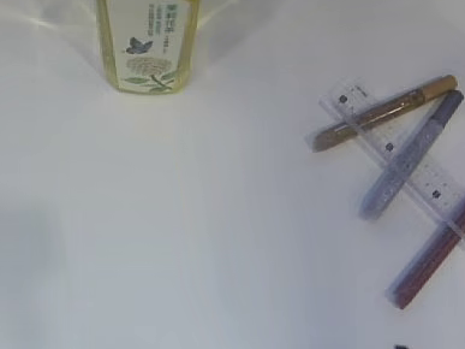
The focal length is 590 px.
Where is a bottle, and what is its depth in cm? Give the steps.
Pixel: (147, 16)
Edges: (101, 36), (194, 36)
Size in the image = 194 − 101 = 93 px
Physical size ≈ 5.4 cm
Distance = focal length × physical size ÷ size in the image = 590 × 5.4 ÷ 93 = 34.3 cm
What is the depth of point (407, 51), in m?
0.475
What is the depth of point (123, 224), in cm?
40.9
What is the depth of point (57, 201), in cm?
40.3
